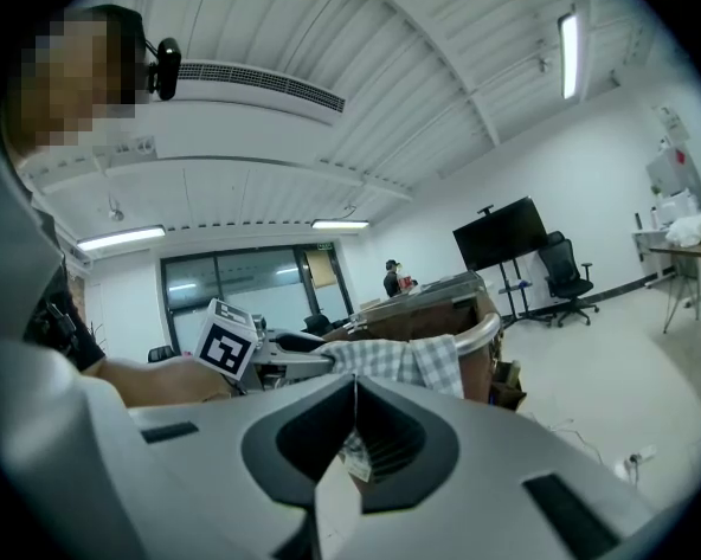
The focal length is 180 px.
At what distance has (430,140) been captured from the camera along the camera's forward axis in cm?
204.3

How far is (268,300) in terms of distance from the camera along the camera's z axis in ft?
10.46

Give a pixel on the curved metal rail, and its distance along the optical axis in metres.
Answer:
(486, 333), 0.172 metres

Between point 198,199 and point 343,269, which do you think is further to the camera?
point 343,269

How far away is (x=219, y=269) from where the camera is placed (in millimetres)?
2811

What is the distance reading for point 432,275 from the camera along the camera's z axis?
3.27 metres

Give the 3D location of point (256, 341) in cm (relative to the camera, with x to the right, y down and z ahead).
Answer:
(-11.4, 7.4, 19.7)

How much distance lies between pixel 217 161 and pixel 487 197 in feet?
11.94

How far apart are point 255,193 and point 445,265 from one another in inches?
131.96

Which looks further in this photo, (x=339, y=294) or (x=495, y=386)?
(x=339, y=294)

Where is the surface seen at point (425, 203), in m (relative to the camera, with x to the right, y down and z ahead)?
(1.454, -1.508, 3.165)

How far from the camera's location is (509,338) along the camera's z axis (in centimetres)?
169.9

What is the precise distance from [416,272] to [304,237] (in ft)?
7.96

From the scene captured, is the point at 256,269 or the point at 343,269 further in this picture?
the point at 343,269

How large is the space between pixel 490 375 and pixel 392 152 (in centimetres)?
281.2

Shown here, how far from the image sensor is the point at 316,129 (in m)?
1.27

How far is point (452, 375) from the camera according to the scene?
155 mm

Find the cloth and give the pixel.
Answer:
[393, 361]

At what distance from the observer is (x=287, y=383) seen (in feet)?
0.76
